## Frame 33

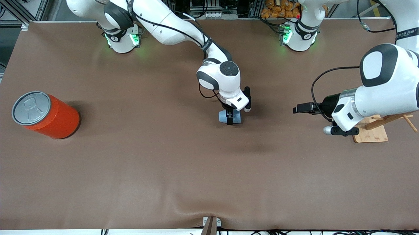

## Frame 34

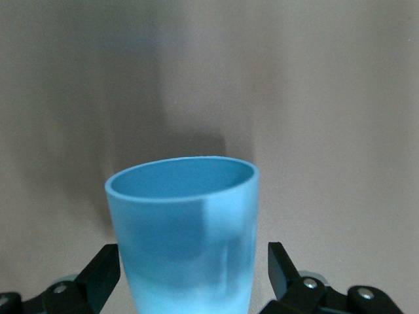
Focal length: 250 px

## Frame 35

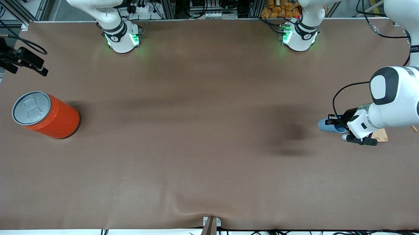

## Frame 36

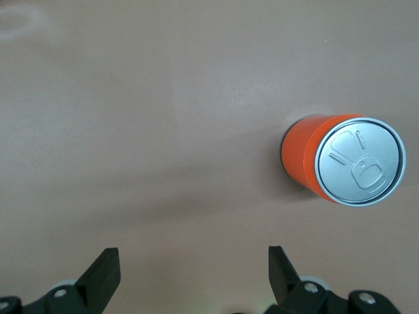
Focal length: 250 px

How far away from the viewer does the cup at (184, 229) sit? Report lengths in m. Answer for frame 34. About 0.115 meters.
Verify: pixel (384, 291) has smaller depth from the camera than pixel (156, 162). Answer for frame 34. No.
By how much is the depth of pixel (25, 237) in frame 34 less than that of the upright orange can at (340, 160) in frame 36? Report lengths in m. 0.295 meters.
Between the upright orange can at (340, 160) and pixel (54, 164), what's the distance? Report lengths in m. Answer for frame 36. About 0.691 meters.
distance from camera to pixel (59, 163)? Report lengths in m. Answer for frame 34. About 0.165 meters.
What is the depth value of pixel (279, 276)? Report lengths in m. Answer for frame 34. About 0.125 meters.
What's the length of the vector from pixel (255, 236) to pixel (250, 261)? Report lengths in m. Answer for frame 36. About 0.074 meters.
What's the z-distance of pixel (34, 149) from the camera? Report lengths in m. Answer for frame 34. About 0.162 meters.
